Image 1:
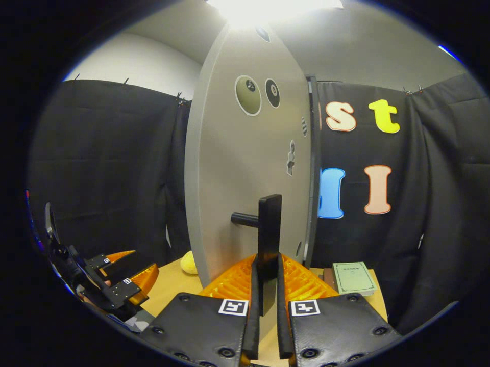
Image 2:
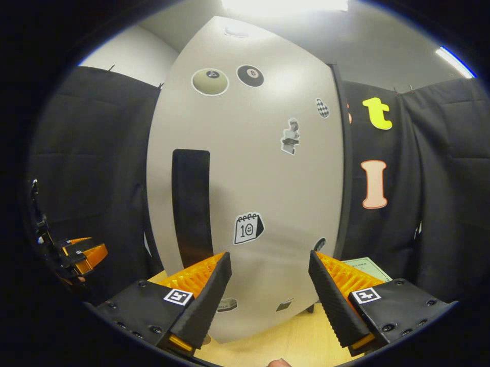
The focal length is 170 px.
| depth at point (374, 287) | 0.053 m |
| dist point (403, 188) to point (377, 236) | 0.342 m |
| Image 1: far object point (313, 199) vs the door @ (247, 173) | point (313, 199) |
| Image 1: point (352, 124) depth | 0.691 m |
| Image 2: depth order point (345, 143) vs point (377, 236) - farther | point (377, 236) |
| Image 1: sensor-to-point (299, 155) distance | 0.286 m |
